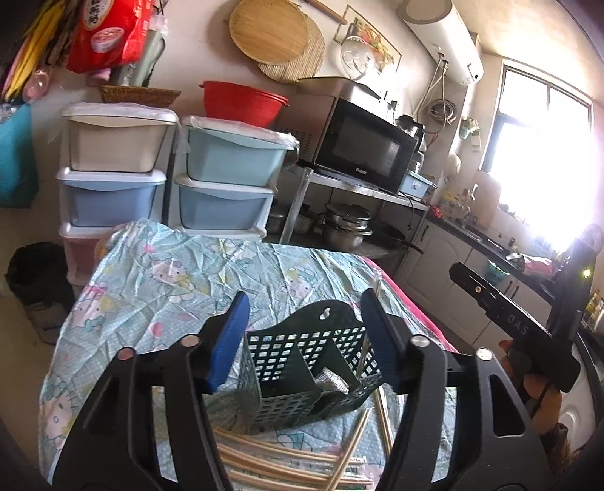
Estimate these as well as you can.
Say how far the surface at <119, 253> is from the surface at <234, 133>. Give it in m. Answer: 0.40 m or so.
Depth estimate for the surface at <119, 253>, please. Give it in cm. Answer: I'd estimate 37 cm.
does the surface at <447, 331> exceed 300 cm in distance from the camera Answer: Nope
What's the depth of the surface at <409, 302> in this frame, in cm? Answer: The depth is 61 cm.
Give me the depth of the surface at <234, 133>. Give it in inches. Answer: It's 21 in away.
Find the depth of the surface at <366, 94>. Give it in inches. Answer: The depth is 28 in.
